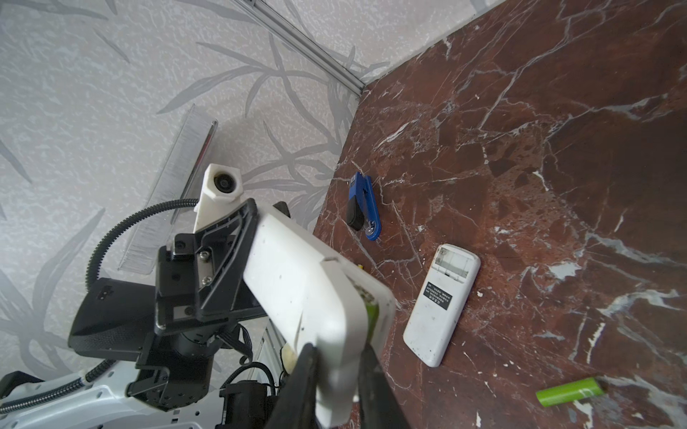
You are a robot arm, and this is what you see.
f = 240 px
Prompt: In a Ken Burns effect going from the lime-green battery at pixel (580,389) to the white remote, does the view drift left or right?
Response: left

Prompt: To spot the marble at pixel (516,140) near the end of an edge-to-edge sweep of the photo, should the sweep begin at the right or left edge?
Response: left

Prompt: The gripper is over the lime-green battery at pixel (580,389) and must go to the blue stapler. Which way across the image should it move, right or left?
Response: left

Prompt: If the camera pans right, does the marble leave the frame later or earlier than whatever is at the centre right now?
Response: later

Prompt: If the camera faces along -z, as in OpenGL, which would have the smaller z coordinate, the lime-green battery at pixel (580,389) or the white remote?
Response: the white remote

